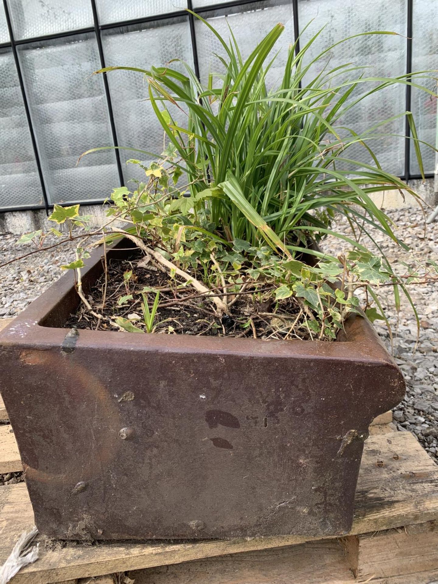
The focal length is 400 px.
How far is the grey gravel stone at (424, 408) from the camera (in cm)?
149.7
